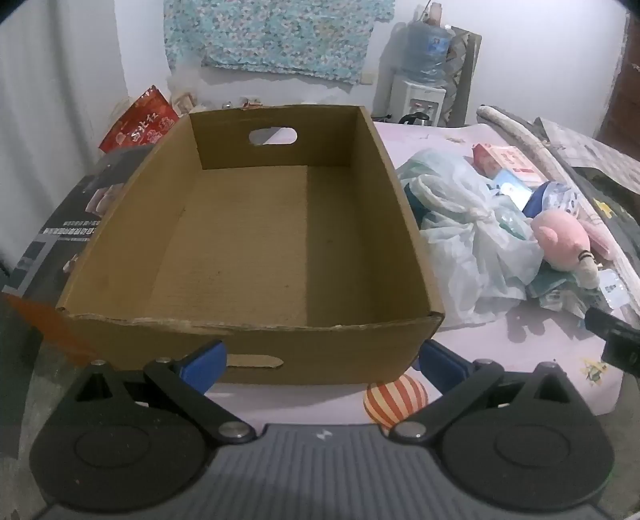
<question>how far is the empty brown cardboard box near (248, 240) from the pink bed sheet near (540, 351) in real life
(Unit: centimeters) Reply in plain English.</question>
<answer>Roughly 39.2 cm.</answer>
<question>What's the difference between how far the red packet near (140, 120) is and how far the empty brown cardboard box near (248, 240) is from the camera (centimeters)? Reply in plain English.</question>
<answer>Around 72.0 cm deeper.</answer>
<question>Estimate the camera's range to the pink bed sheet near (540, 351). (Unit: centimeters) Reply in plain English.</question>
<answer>28.4 cm from the camera.</answer>
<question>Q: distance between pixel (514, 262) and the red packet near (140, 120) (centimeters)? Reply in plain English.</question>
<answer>Roughly 152.8 cm in a straight line.</answer>
